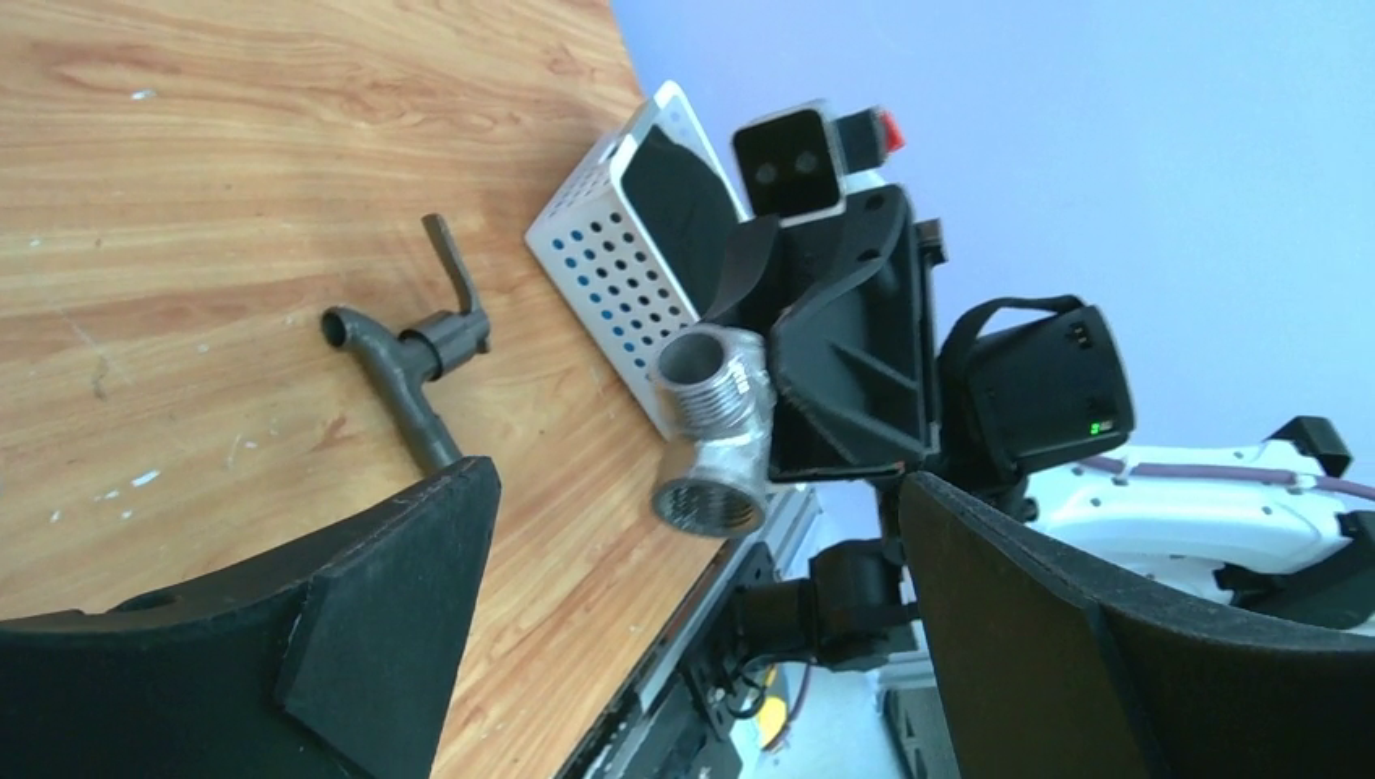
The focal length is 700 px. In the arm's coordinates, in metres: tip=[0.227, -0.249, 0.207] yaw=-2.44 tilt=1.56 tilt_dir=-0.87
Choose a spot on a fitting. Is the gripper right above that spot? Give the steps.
Fitting: pixel (712, 426)
Going straight down, the gripper lands at: (696, 483)
Offset right in the image ≈ -0.008 m, ignoring height (the point only appears right of the landing spot because of the viewpoint)
Offset up in the image ≈ 0.006 m
Image right, in the arm's axes = (cos(yaw), sin(yaw)) = (cos(-2.44), sin(-2.44)) = (-0.764, -0.645)
Image up, in the arm's axes = (-sin(yaw), cos(yaw)) = (0.645, -0.764)
Move = offset right * image right + offset up * image up = -0.008 * (-0.764, -0.645) + 0.006 * (0.645, -0.764) = (0.010, 0.001) m
Target = tip + move = (0.227, -0.249) + (0.010, 0.001) = (0.237, -0.248) m
Length of the move = sqrt(0.010^2 + 0.001^2) = 0.010 m
Lined up (within 0.02 m)? 0.010 < 0.02, so yes
